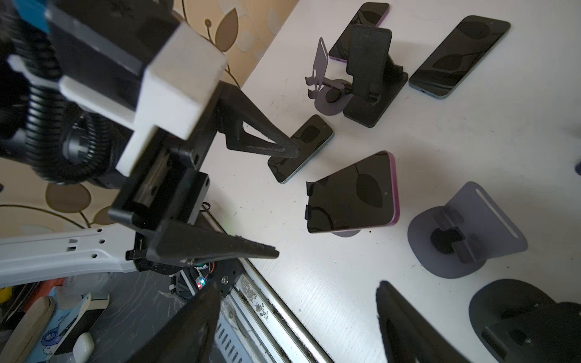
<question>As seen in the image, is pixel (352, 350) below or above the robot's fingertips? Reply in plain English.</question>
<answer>In the image, pixel (352, 350) is below the robot's fingertips.</answer>
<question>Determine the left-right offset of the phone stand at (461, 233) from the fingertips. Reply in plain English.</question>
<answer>18.7 cm right.</answer>
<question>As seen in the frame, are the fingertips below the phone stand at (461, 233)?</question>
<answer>Yes.</answer>
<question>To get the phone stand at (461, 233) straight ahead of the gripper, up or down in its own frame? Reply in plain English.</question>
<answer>You'd move down.</answer>
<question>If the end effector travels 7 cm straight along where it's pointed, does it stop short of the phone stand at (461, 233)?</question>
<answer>yes</answer>
